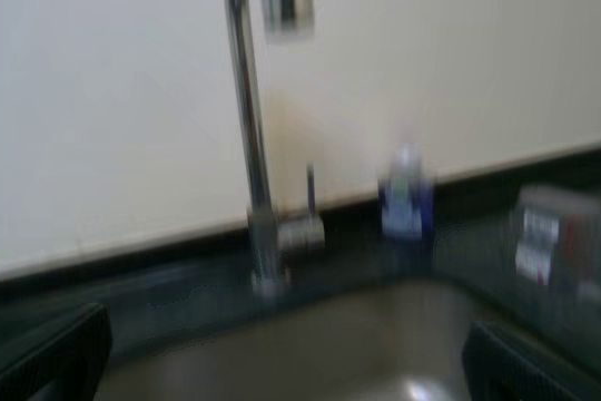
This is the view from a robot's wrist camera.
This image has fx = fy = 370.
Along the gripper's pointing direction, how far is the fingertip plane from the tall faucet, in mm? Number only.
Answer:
299
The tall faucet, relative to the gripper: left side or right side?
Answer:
left
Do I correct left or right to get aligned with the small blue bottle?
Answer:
right
